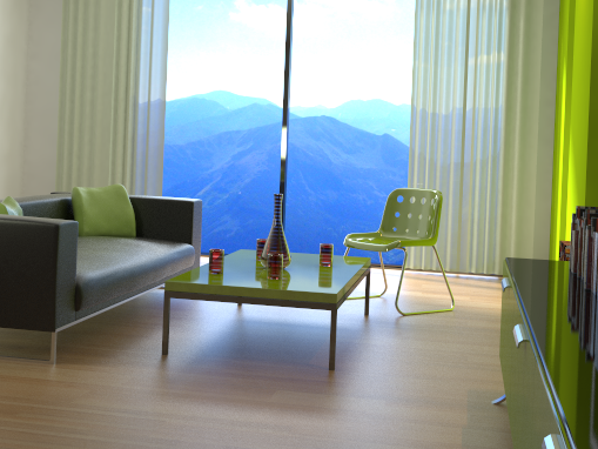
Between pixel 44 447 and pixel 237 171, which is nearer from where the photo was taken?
pixel 44 447

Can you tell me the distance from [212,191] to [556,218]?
7.73 metres

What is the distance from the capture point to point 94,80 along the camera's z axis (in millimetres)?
9153

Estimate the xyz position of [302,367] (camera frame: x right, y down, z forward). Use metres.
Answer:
(0.01, 0.65, 4.81)

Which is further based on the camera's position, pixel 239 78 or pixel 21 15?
pixel 239 78

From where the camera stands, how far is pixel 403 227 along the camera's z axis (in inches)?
275

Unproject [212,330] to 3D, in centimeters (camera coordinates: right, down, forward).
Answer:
(-47, 57, 560)

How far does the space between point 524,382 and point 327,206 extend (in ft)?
41.4

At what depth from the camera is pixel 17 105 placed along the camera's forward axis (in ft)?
30.2

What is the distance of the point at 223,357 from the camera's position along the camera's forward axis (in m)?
4.92

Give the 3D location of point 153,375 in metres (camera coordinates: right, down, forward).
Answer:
(-0.62, 0.64, 4.47)

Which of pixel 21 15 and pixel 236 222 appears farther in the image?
pixel 236 222

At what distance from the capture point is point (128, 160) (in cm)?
912

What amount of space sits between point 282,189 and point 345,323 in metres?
3.17

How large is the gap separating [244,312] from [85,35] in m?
3.95

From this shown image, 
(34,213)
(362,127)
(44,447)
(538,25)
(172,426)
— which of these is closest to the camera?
(44,447)

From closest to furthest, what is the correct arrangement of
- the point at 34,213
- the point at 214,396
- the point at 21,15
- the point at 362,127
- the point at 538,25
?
1. the point at 214,396
2. the point at 34,213
3. the point at 538,25
4. the point at 21,15
5. the point at 362,127

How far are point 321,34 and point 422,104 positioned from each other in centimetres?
666

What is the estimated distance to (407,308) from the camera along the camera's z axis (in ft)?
22.2

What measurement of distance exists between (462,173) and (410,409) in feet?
15.6

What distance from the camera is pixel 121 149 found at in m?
9.13

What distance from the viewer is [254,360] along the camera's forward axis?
4904 millimetres

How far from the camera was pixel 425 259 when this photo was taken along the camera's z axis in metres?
8.75
